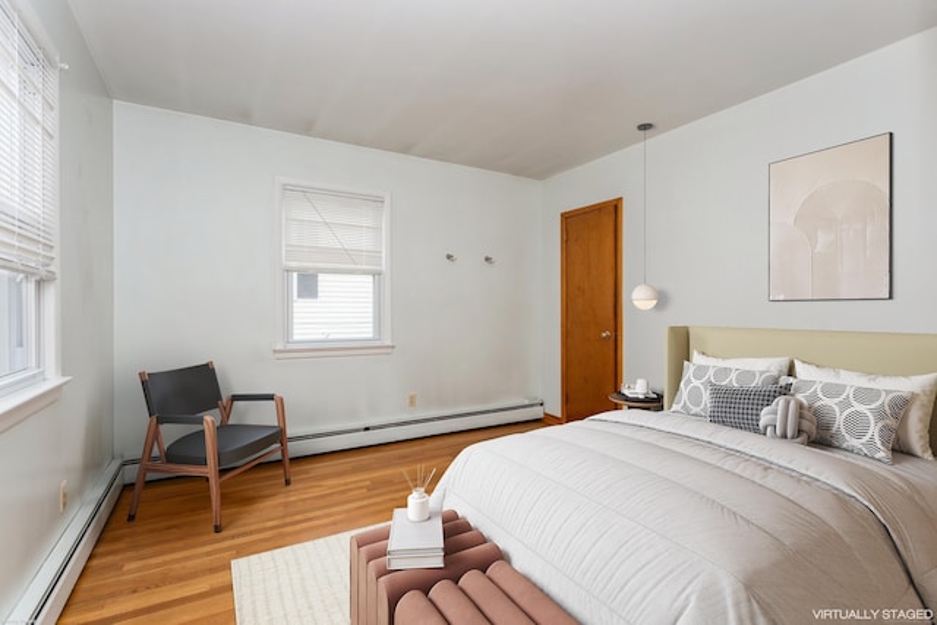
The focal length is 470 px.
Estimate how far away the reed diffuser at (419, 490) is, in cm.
167.3
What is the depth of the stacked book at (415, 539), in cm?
149.2
